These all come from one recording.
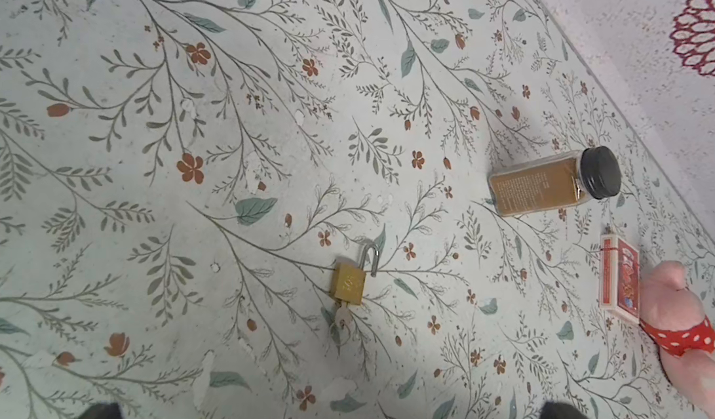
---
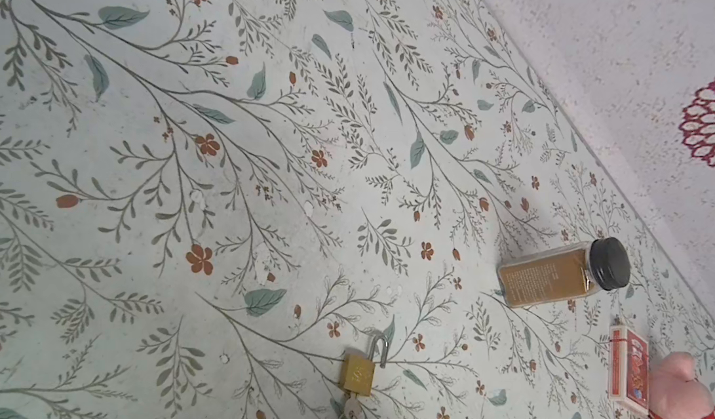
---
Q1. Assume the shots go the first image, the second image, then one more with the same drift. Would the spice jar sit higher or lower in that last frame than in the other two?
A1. lower

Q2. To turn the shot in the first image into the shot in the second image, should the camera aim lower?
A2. no

